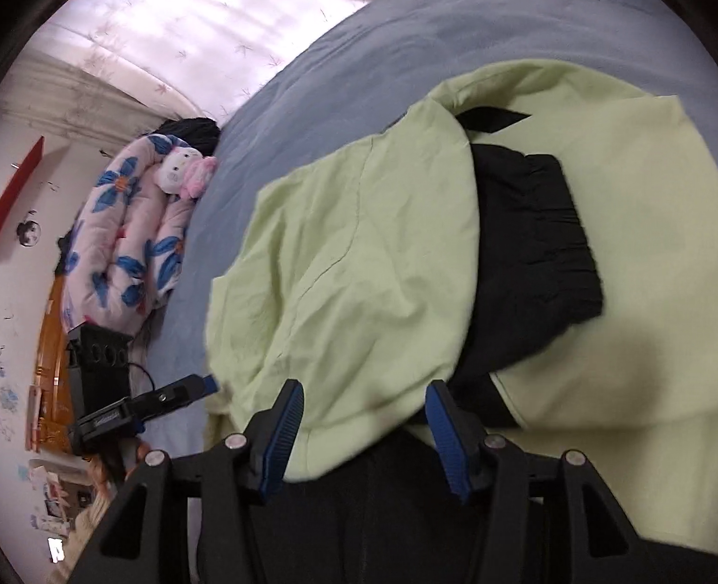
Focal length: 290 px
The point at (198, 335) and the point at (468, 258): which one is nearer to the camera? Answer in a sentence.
Measured from the camera, the closer of the point at (198, 335) and the point at (468, 258) is the point at (468, 258).
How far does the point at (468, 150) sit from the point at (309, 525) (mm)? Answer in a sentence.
Taking depth into account, the point at (309, 525) and the point at (468, 150) are 270mm apart.
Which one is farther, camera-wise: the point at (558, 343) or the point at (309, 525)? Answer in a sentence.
When the point at (558, 343) and the point at (309, 525) are compared by camera distance, the farther is the point at (309, 525).
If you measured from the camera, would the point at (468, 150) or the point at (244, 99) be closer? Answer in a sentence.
Between the point at (244, 99) and the point at (468, 150), the nearer to the camera turns out to be the point at (468, 150).
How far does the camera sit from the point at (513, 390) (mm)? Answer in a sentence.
Along the camera's viewing axis, the point at (513, 390) is 111mm out.
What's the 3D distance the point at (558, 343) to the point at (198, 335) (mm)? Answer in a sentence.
The point at (198, 335) lies at a distance from the point at (558, 343) of about 452mm.
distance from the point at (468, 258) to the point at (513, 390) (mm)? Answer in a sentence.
As the crow flies, the point at (468, 258) to the point at (513, 390) is 68mm.
